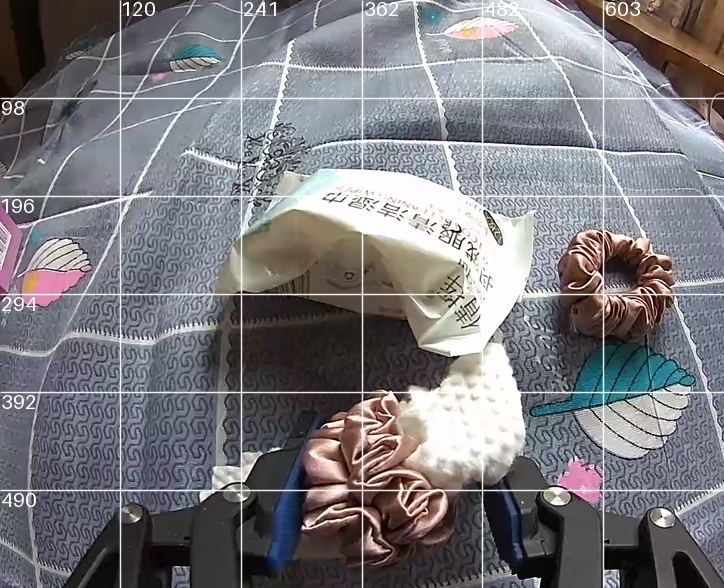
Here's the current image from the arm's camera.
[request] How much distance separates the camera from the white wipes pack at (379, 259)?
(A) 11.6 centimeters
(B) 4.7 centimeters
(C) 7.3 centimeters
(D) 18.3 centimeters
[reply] (A) 11.6 centimeters
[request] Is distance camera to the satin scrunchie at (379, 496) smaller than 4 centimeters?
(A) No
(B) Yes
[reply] (A) No
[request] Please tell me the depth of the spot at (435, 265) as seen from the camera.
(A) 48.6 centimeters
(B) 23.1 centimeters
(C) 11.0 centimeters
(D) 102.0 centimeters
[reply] (C) 11.0 centimeters
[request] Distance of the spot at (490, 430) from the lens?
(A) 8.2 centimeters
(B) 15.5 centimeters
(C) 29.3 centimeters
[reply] (A) 8.2 centimeters
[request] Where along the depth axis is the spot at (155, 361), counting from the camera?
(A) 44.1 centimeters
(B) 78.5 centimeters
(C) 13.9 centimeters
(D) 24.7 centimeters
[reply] (C) 13.9 centimeters
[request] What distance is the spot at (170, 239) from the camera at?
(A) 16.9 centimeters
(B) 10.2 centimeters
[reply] (A) 16.9 centimeters
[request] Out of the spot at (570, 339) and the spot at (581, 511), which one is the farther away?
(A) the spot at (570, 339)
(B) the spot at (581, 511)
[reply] (A) the spot at (570, 339)
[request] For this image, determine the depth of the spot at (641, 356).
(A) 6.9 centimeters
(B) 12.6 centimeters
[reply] (B) 12.6 centimeters
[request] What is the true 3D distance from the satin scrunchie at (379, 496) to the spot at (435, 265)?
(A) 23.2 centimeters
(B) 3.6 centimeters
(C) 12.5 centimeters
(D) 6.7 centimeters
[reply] (D) 6.7 centimeters
